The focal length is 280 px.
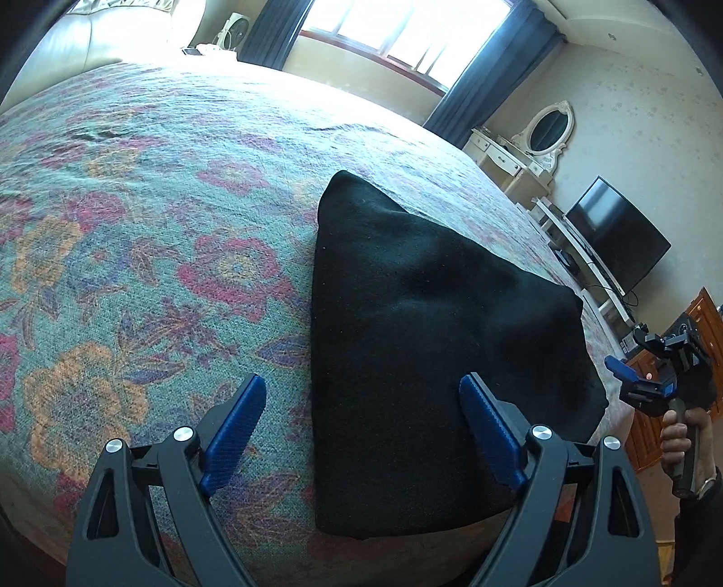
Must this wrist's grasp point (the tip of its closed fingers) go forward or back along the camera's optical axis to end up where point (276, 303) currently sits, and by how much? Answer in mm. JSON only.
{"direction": "forward", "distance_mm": 36}

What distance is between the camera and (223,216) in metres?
0.193

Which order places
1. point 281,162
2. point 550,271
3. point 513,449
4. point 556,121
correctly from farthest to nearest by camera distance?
1. point 556,121
2. point 550,271
3. point 281,162
4. point 513,449

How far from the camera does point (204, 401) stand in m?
0.109

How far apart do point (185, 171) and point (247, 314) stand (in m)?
0.179

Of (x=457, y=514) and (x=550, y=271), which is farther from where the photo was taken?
(x=550, y=271)

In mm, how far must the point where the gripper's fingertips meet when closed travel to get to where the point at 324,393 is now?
22

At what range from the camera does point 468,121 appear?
2487mm

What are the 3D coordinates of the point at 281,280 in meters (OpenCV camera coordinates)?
(-0.053, -0.014, 0.180)

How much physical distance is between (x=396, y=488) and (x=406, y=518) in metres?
0.015

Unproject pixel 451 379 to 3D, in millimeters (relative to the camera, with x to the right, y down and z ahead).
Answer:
(43, 37, 124)

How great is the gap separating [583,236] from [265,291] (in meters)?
2.207

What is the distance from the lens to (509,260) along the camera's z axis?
46.2cm

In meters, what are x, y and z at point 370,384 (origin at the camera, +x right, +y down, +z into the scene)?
(0.004, 0.036, 0.116)

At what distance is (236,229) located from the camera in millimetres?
190

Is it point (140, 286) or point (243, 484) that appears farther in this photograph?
point (140, 286)

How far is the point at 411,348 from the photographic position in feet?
0.419

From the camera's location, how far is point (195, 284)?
14.5 centimetres

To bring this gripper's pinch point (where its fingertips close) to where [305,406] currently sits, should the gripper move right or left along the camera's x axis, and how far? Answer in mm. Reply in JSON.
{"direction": "left", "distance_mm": 28}

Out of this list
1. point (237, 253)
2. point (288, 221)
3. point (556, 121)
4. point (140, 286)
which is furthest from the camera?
point (556, 121)

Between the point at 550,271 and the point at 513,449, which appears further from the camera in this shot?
the point at 550,271

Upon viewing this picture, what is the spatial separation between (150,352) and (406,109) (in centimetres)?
333.2

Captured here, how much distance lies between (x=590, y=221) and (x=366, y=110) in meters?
1.770

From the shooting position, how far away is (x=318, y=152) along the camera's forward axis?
368 millimetres

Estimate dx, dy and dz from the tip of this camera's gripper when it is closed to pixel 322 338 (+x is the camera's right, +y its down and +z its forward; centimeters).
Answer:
(-1.9, -1.7, 0.2)

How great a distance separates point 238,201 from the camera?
8.40 inches

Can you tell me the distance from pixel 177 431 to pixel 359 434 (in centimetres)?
6.9
